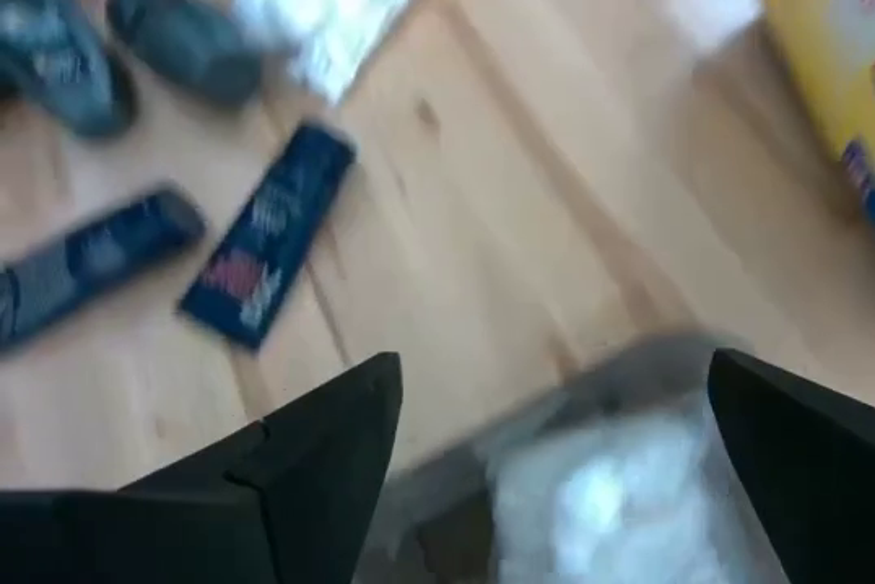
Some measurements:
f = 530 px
Horizontally, the white crinkly packet located at <610, 487> is offset from the gripper to the right.
Looking down the gripper's axis, the fingertips are behind the white crinkly packet located at <610, 487> by 1 inch.
In the eye-in-hand camera, the up/down gap between the gripper's aim and the white crinkly packet located at <610, 487> is 2 inches down.
